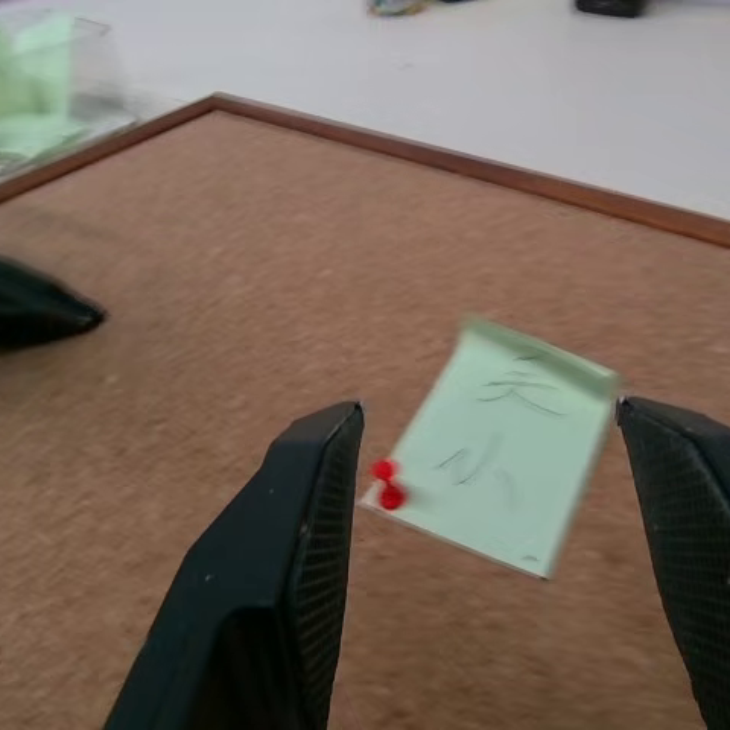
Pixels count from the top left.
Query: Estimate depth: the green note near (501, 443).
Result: About 17 cm.
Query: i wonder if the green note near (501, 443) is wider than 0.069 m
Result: No.
